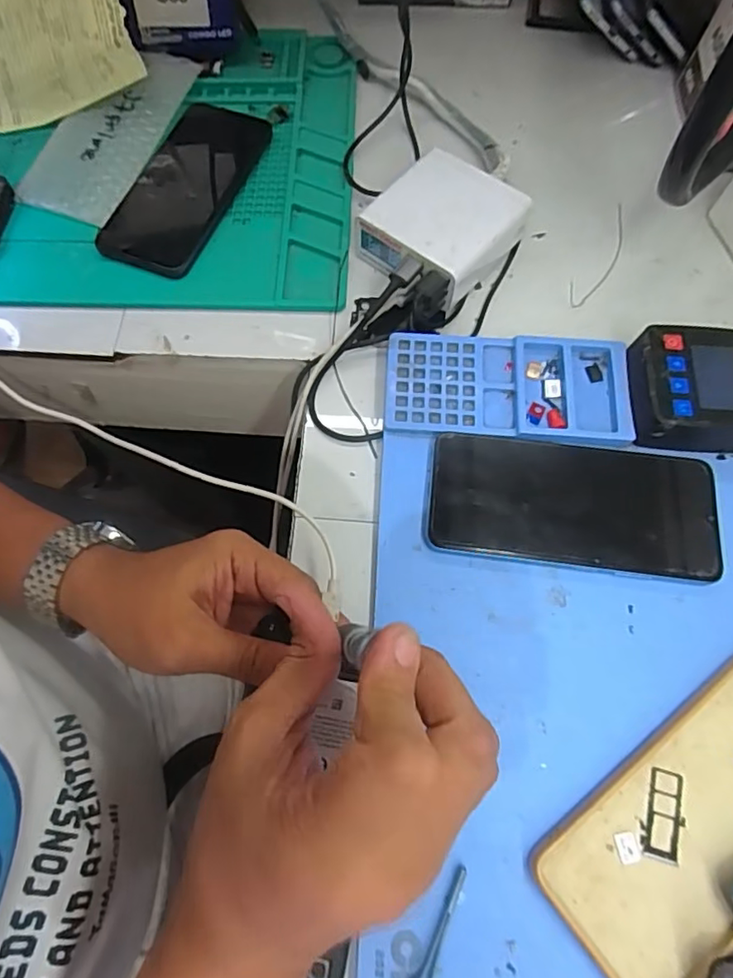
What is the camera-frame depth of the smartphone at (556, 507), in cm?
34.1
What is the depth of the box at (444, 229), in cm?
40.5
